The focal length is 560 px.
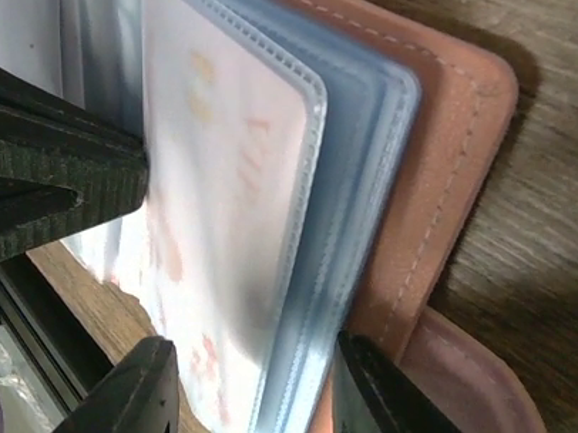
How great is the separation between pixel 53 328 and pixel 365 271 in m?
0.215

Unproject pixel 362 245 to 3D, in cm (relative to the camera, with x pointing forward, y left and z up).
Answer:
(8.4, -1.1, -0.4)

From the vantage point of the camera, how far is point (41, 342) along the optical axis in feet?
0.921

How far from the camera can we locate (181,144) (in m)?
0.103

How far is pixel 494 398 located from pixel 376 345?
0.019 meters

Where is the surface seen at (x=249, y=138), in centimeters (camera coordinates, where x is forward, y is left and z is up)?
(8.4, 0.6, 1.2)

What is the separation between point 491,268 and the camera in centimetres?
8.0

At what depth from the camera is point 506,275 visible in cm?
7.9

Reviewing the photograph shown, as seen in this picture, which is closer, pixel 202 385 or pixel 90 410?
pixel 90 410

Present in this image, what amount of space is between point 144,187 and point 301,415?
58 millimetres

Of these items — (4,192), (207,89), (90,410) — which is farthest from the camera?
(4,192)

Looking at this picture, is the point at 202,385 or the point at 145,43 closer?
the point at 145,43

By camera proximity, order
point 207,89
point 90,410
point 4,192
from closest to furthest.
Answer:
point 90,410, point 207,89, point 4,192

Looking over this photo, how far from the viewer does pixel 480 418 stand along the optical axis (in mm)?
86

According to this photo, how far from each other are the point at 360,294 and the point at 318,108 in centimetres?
3.4

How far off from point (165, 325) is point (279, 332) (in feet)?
0.155

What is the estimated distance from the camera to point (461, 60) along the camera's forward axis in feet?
0.225

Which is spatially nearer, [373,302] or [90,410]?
[90,410]

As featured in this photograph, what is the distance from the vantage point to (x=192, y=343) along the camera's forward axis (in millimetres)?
128

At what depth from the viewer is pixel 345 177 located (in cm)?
8.0

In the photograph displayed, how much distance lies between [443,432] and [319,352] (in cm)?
3.8

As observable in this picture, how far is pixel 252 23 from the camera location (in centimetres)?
8.0

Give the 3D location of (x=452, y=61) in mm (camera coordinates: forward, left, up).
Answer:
(69, -20, 19)
